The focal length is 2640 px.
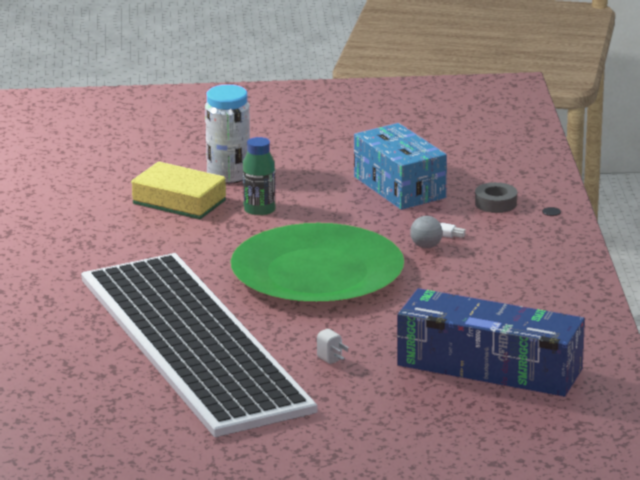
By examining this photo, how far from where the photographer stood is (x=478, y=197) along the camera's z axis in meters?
3.56

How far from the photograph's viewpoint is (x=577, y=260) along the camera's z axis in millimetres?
3430

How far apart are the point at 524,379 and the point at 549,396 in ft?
0.12

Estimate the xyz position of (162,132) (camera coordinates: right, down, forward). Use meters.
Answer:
(-0.226, -0.155, 3.801)

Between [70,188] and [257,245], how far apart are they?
0.33 m

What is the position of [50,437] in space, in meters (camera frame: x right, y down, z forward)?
(-0.309, 0.227, 3.035)

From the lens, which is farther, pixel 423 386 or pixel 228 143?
pixel 228 143

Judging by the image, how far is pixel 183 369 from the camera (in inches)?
123.69

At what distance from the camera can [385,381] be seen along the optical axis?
3147mm

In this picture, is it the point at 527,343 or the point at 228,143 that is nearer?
the point at 527,343

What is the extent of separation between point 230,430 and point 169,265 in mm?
407

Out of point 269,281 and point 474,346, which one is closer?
point 474,346

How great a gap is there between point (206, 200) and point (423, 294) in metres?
0.46

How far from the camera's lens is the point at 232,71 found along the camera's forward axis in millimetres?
5578

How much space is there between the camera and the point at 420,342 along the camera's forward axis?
315.4 cm

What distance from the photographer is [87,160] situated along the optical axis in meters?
3.72

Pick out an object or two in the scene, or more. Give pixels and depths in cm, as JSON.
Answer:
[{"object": "plug", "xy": [452, 231], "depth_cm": 348.5}, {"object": "box", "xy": [400, 166], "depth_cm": 354.0}]

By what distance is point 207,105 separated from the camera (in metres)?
3.61
